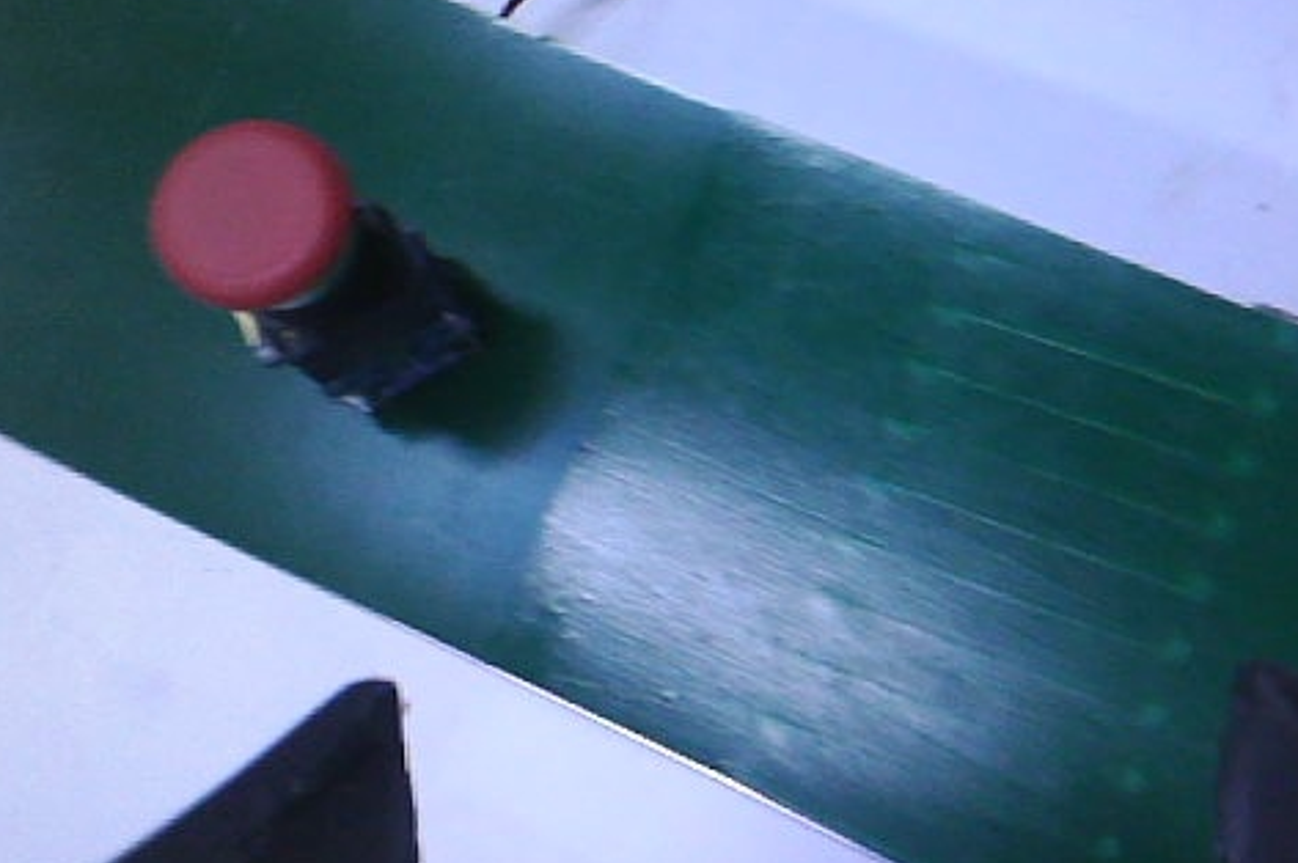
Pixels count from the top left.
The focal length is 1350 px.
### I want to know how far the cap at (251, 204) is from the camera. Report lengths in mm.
Around 264 mm.

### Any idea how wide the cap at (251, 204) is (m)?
Around 0.037 m.

